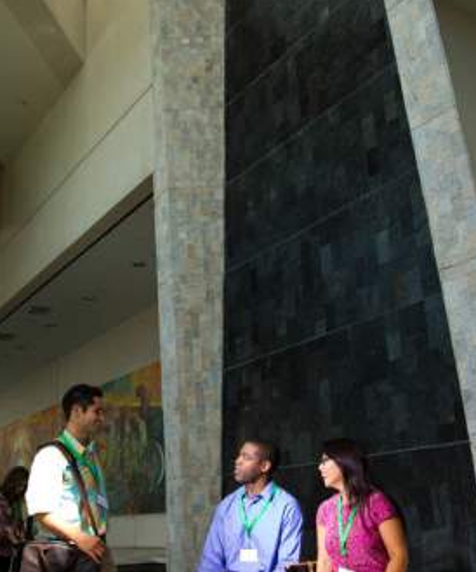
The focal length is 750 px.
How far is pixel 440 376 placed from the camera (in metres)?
4.48

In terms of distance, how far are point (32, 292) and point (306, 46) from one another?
25.2ft

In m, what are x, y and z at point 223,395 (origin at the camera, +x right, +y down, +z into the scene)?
(-0.13, 0.91, 6.34)

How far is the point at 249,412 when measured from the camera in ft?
19.7

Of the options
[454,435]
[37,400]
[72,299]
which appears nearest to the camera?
[454,435]

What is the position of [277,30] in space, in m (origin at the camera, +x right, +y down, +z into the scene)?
(0.33, -2.21, 6.44)

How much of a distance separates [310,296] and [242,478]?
222 cm

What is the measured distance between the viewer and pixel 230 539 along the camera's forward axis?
358 centimetres

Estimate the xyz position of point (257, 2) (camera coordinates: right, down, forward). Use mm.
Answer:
(178, -2599, 6794)

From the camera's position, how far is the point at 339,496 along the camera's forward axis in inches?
132

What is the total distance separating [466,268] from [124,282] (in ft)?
26.0

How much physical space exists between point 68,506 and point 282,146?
11.8 ft

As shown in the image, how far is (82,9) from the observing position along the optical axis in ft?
36.3

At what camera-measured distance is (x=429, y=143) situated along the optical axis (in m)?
4.73

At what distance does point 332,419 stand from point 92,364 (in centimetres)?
1014

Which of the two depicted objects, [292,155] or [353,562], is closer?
[353,562]

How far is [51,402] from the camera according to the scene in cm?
1653

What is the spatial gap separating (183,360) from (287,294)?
1220 mm

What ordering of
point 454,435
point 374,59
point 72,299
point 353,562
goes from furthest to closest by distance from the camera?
point 72,299
point 374,59
point 454,435
point 353,562

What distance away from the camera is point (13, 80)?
11430 mm

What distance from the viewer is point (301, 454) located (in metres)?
5.39

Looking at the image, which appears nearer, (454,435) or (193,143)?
(454,435)

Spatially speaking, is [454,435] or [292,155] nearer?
[454,435]
